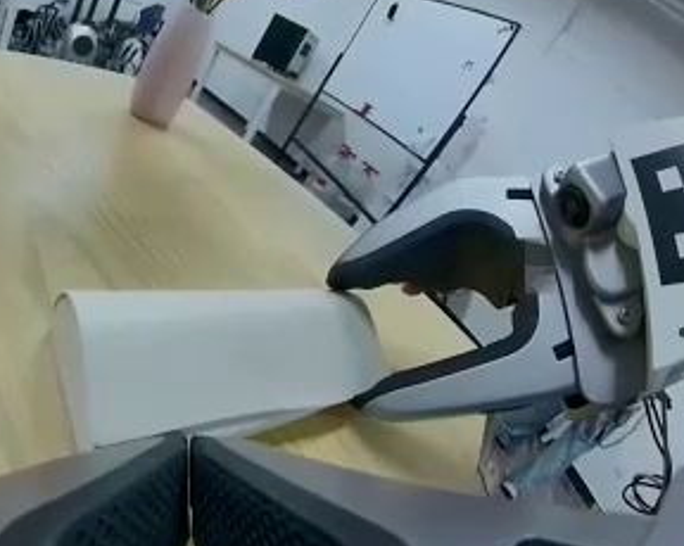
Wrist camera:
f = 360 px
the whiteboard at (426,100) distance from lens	224.3 cm
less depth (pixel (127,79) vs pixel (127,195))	pixel (127,195)
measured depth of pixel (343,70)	269.7 cm
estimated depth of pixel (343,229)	43.7 cm
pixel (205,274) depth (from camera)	19.9 cm
